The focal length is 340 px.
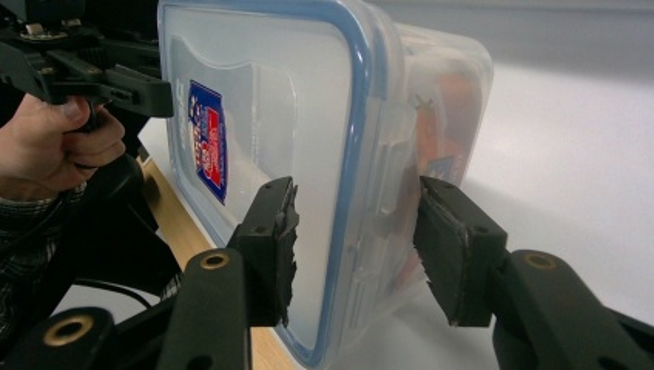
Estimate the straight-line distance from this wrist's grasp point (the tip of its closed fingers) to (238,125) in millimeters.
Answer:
86

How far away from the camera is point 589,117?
163 millimetres

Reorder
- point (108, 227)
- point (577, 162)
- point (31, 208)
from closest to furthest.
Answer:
point (577, 162) → point (31, 208) → point (108, 227)

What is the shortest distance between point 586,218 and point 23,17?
347 mm

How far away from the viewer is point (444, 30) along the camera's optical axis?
241 millimetres

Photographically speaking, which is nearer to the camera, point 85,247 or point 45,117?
point 45,117

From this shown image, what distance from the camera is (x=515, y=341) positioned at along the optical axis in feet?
0.208

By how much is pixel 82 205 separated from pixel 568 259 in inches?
17.23

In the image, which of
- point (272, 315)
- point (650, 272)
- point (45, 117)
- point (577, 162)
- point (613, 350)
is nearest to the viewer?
point (613, 350)

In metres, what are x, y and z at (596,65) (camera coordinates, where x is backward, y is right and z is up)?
(-0.172, 0.139, 0.062)

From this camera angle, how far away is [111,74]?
205 millimetres

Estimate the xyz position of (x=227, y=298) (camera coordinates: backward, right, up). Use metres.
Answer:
(-0.057, -0.017, -0.019)

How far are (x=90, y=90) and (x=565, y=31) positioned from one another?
0.915 feet

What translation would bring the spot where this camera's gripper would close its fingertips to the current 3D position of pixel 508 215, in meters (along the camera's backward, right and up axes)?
(-0.052, 0.081, -0.008)

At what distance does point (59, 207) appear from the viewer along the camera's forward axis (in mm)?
342

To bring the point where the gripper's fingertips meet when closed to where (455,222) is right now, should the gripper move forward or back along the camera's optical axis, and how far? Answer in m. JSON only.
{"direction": "back", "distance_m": 0.036}

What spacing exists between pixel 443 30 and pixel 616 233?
17.1cm

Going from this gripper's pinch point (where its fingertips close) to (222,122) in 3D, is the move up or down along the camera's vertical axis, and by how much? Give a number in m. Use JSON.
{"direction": "up", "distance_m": 0.041}

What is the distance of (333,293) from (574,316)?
5.7 cm

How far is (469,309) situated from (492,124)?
14.5 cm

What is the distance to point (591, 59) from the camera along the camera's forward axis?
174 millimetres

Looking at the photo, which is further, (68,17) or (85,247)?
(85,247)

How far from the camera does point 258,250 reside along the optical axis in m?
0.072

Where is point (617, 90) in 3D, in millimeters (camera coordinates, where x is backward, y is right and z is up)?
(-161, 141, 46)

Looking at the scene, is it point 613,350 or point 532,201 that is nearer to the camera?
point 613,350

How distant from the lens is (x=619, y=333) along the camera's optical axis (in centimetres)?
5.0

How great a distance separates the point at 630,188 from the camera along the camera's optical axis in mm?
143
